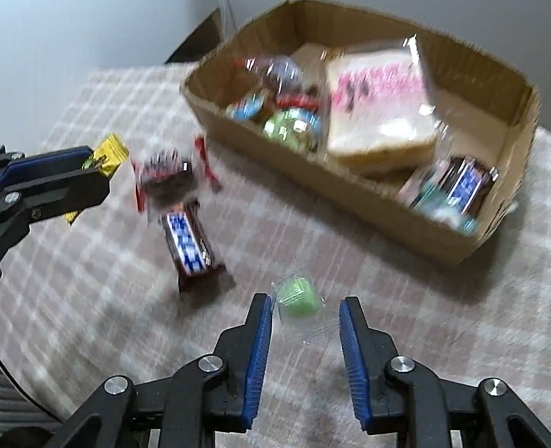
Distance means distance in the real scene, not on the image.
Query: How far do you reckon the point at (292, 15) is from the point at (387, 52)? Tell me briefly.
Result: 126 millimeters or so.
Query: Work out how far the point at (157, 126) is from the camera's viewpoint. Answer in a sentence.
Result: That's 314 millimeters.
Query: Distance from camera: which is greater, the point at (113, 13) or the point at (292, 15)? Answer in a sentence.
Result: It would be the point at (113, 13).
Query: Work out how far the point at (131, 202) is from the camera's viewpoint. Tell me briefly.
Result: Approximately 279 millimeters.
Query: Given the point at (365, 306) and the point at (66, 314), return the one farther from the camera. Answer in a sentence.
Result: It's the point at (66, 314).
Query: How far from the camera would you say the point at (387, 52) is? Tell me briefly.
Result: 216 millimeters or so.
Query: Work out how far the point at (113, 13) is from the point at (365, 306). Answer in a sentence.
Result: I'd say 627 millimeters.
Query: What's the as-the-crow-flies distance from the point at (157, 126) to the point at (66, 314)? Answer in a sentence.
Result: That's roughly 217 millimeters.
